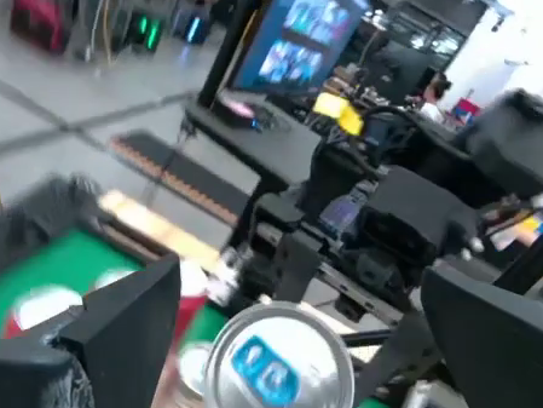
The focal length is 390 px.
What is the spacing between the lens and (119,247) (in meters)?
0.775

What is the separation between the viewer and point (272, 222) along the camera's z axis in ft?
0.916

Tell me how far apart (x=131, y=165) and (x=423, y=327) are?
271.2 centimetres

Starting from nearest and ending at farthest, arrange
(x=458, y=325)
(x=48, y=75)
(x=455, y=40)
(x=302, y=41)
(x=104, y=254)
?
1. (x=458, y=325)
2. (x=104, y=254)
3. (x=302, y=41)
4. (x=48, y=75)
5. (x=455, y=40)

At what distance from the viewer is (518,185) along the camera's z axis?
243 millimetres

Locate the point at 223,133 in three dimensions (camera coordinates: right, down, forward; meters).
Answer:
(-0.149, -0.214, 1.202)

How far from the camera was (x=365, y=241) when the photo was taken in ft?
0.845

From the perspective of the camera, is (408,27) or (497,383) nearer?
(497,383)

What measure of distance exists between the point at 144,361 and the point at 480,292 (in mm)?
73

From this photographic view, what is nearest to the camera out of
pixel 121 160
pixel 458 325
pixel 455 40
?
pixel 458 325

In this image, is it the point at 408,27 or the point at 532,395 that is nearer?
the point at 532,395

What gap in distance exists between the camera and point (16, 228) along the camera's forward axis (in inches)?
27.63

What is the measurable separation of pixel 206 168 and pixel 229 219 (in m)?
0.647

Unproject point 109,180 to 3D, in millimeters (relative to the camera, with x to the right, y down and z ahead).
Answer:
(-1014, -143, 2432)

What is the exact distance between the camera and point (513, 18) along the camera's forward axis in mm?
4274

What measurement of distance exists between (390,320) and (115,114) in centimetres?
336.1

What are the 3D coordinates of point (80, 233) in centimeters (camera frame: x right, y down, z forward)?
(-37.8, 5.8, 76.5)

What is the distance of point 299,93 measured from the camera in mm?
1512

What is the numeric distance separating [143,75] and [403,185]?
4505mm

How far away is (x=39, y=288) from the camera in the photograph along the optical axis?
0.623 m

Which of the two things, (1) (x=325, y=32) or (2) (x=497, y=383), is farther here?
(1) (x=325, y=32)

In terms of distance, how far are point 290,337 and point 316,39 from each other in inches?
53.17

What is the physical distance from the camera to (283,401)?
0.451 ft
